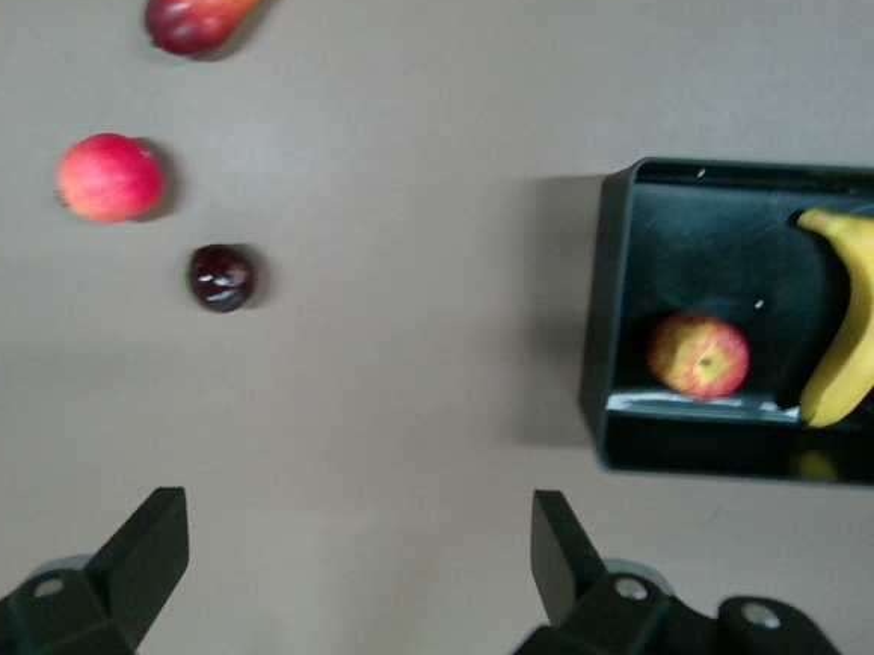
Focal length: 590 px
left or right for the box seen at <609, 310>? right
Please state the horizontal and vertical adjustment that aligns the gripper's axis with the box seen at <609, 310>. 17.6 centimeters right, 2.8 centimeters up
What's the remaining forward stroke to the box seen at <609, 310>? about 29.5 centimeters
